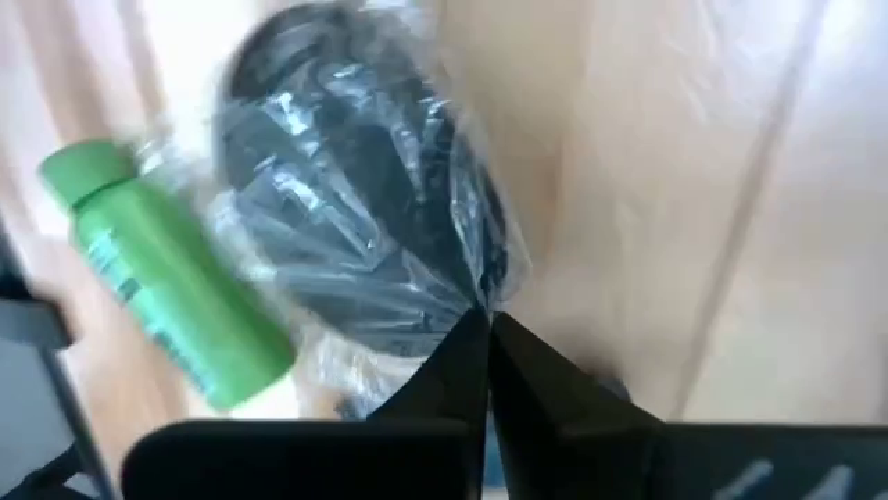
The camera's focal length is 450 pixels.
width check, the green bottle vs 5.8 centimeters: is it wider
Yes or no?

no

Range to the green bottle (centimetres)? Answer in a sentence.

The green bottle lies at roughly 14.3 centimeters from the camera.

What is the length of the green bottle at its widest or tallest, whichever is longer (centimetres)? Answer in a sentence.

Physically, the green bottle is about 9.6 centimeters in length.

